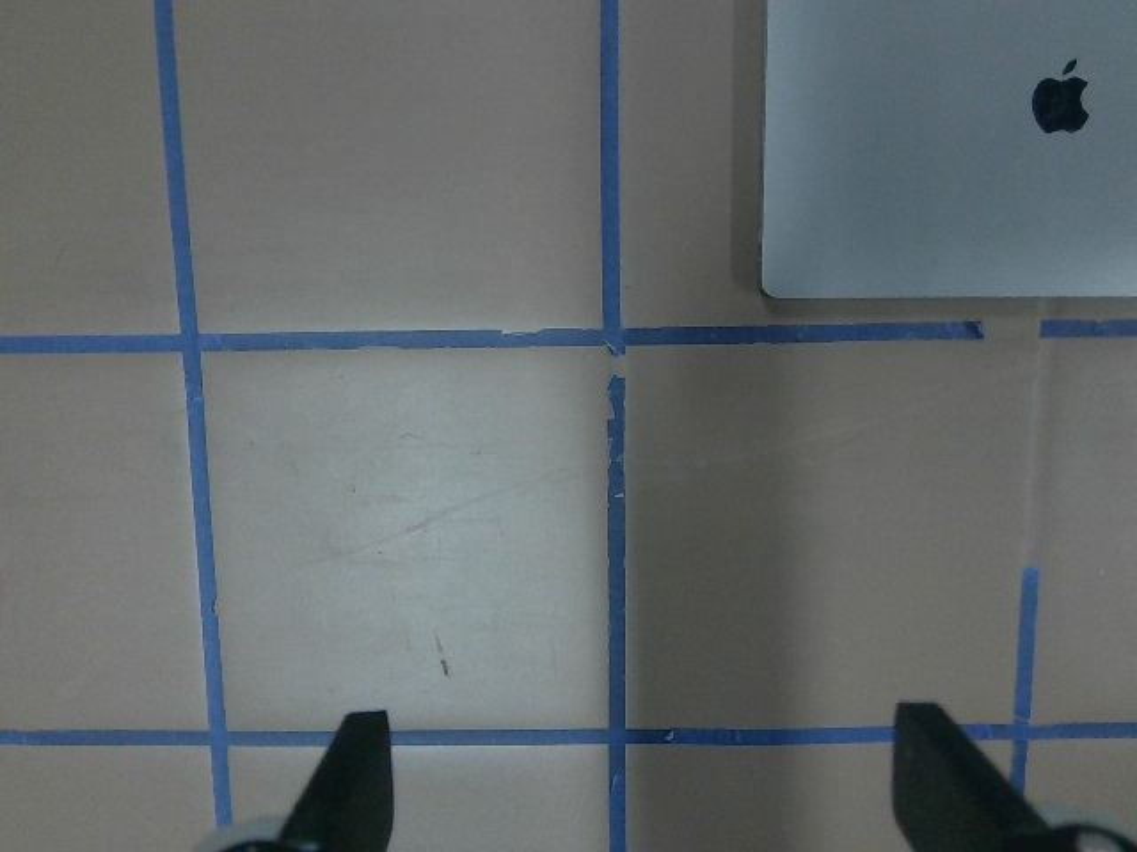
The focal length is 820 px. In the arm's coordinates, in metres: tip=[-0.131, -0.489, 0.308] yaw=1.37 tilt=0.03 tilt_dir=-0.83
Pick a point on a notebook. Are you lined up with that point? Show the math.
Notebook: at (951, 158)
Where the gripper would land: (605, 458)
Gap right in the picture ≈ 0.184 m
Gap up in the picture ≈ 0.162 m
Picture right, in the arm's axes = (cos(yaw), sin(yaw)) = (cos(1.37), sin(1.37)) = (0.199, 0.980)
Picture up, in the arm's axes = (-sin(yaw), cos(yaw)) = (-0.980, 0.199)
Move = gap right * picture right + gap up * picture up = 0.184 * (0.199, 0.980) + 0.162 * (-0.980, 0.199) = (-0.122, 0.213) m
Target = tip + move = (-0.131, -0.489) + (-0.122, 0.213) = (-0.253, -0.276) m
Distance to move = sqrt((-0.122)^2 + 0.213^2) = 0.245 m
Lined up (within 0.02 m)? 0.245 >= 0.02, so no
